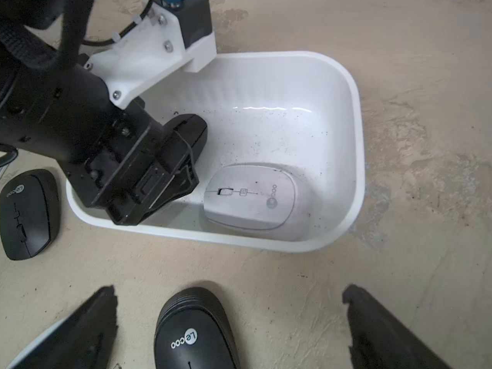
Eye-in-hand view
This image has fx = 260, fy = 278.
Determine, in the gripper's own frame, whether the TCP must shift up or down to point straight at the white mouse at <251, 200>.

down

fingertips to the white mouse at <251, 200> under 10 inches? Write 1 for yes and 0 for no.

1

